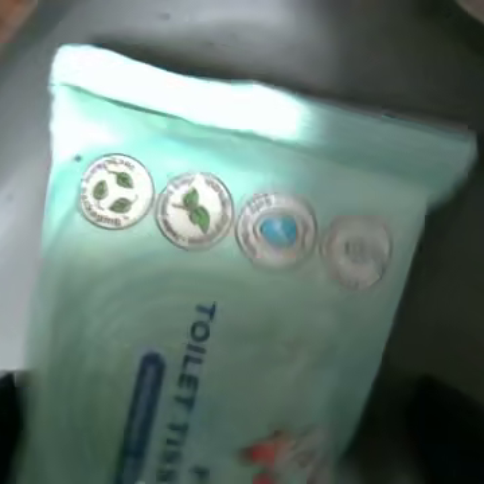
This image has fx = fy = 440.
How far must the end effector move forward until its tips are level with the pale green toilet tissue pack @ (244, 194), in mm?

The pale green toilet tissue pack @ (244, 194) is 13 millimetres ahead.

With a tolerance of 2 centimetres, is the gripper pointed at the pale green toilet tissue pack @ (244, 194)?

No.

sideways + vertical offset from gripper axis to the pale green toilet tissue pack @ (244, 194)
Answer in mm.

In the end effector's frame, pointing the fingers straight at the pale green toilet tissue pack @ (244, 194) calls for a shift of 7 millimetres right and 42 millimetres up.

